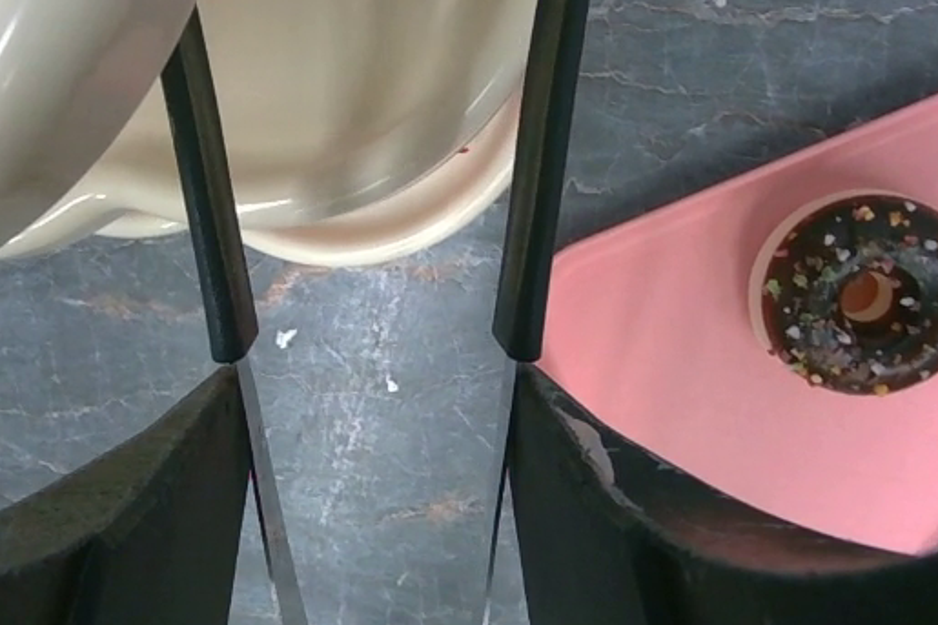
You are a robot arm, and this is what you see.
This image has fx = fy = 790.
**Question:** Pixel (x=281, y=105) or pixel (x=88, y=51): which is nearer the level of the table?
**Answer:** pixel (x=281, y=105)

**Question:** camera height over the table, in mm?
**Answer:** 302

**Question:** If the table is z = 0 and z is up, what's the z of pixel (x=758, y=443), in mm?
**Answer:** 0

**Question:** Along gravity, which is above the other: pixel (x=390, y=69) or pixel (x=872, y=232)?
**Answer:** pixel (x=390, y=69)

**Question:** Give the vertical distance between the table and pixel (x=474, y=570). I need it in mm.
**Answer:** 0

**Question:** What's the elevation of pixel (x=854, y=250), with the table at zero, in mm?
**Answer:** 34

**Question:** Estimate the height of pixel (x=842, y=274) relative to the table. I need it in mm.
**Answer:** 33

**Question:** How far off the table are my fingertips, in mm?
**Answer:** 161

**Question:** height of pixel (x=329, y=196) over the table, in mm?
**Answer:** 136

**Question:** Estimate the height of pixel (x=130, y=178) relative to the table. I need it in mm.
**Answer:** 140

